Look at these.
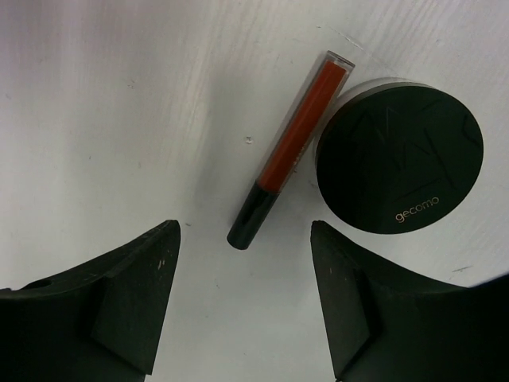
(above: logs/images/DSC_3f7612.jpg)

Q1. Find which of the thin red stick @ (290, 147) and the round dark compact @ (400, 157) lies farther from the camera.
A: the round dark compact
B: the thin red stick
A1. B

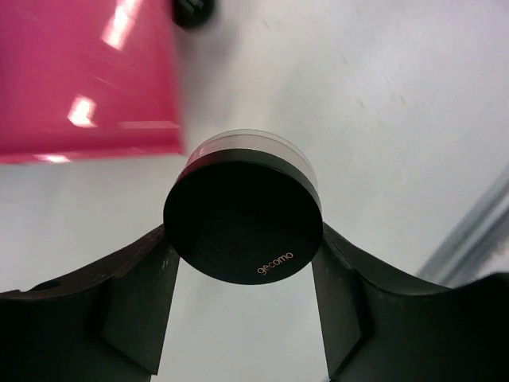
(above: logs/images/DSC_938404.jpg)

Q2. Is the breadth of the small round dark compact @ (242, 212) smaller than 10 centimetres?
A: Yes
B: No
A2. A

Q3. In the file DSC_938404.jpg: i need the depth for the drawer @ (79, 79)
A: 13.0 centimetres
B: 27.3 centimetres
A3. B

